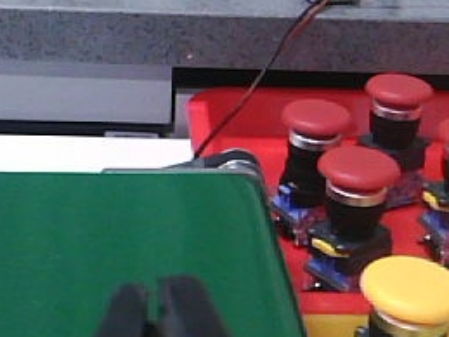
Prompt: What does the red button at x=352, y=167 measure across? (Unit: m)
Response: 0.036 meters

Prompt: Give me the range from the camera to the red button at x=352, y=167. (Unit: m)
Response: 0.403 meters

